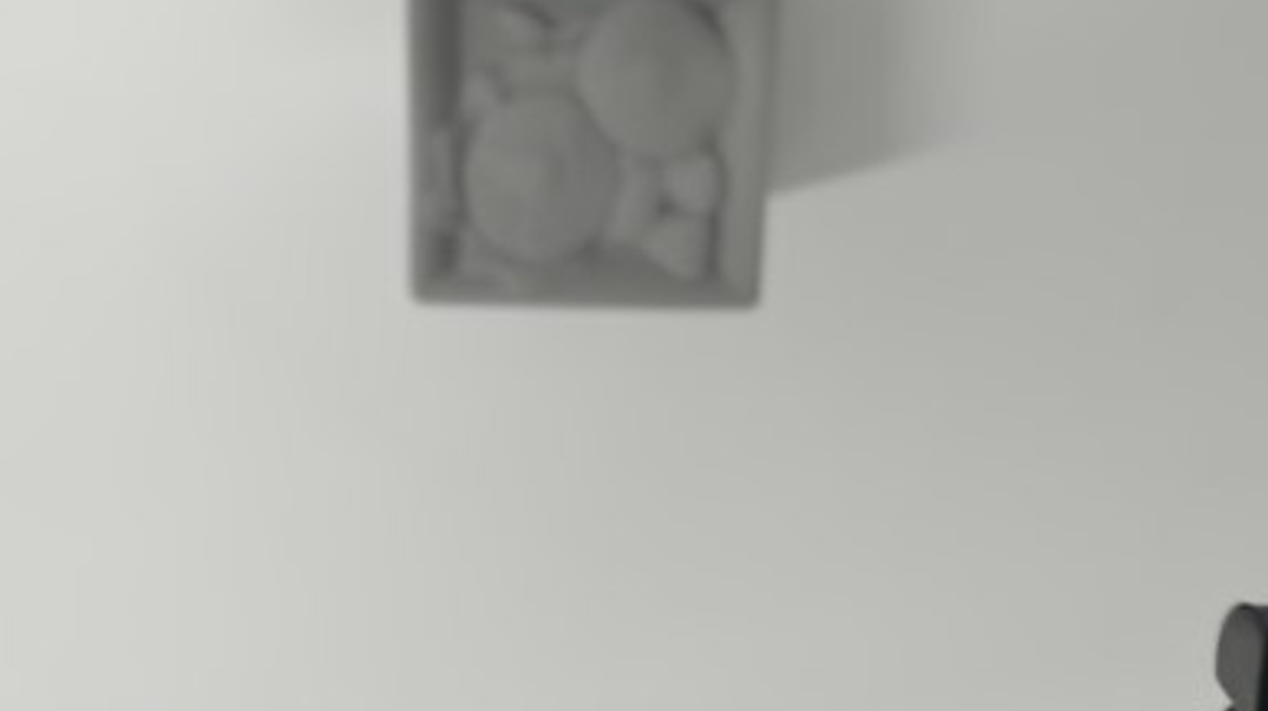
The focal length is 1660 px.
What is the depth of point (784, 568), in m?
0.321
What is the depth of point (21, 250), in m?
0.302
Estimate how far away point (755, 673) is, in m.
0.327
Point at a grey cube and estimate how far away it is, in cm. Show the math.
Position in the image: (588, 40)
Edges: (414, 103), (768, 103)
Size in the image = 768 - 414 = 354 px
Actual size ≈ 5.2 cm
Depth = focal length * actual size / size in the image = 1660 * 5.2 / 354 = 24.4 cm
